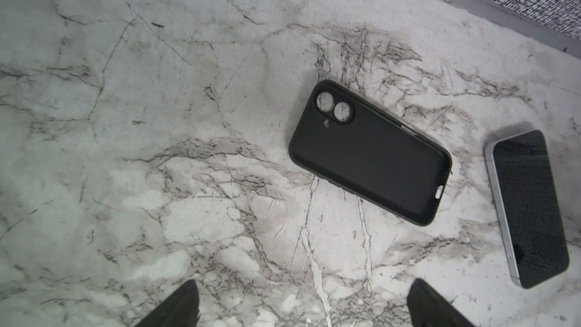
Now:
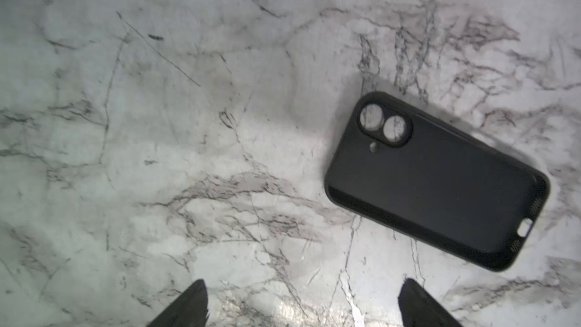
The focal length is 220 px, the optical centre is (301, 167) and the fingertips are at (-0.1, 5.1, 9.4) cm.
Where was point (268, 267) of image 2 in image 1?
[237, 223]
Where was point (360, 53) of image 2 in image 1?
[316, 56]
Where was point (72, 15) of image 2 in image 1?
out of view
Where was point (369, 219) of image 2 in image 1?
[326, 180]
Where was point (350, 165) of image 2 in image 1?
[309, 136]
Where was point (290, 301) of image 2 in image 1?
[256, 256]
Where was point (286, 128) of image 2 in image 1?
[259, 104]
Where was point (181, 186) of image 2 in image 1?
[164, 145]
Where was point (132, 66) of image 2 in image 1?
[133, 43]
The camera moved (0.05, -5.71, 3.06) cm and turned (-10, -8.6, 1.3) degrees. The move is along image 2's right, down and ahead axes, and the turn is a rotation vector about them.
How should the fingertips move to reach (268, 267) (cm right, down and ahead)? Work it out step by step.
Same point in image 1: (237, 223)
Lens distortion: small
Corrected for the turn = (237, 223) rotated by (10, 8.6, -1.3) degrees = (274, 183)
Parallax in y = 183 − 267 = -84 px
Pixels from centre = 183 − 167 = 16 px
Depth = (focal length × move down − pixels from centre × move ahead) / parallax = (220 × (-5.71) − 16 × 3.06) / (-84) = (-1256.2 − 48.96) / (-84) = -1305.16 / (-84) = 15.5 cm
Right of the camera ≈ -2.4 cm
Down from the camera ≈ 6.7 cm
From the fingertips = (right, down, depth) − fingertips = (-2.4, 6.7, 15.5) − (-0.1, 5.1, 9.4) = (-2.3, 1.6, 6.1) cm
Between the fingers? no
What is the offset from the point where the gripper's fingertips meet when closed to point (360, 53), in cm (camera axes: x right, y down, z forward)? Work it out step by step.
Same point in image 1: (316, 56)
Lens distortion: small
Corrected for the turn = (316, 56) rotated by (10, 8.6, -1.3) degrees = (350, -2)
Parallax in y = -2 − 53 = -55 px
Pixels from centre = -2 − 167 = -169 px
Depth = (focal length × move down − pixels from centre × move ahead) / parallax = (220 × (-5.71) − (-169) × 3.06) / (-55) = (-1256.2 − (-517.14)) / (-55) = -739.06 / (-55) = 13.4 cm
Right of the camera ≈ 3.6 cm
Down from the camera ≈ -6.5 cm
From the fingertips = (right, down, depth) − fingertips = (3.6, -6.5, 13.4) − (-0.1, 5.1, 9.4) = (3.7, -11.6, 4.0) cm
Between the fingers? no
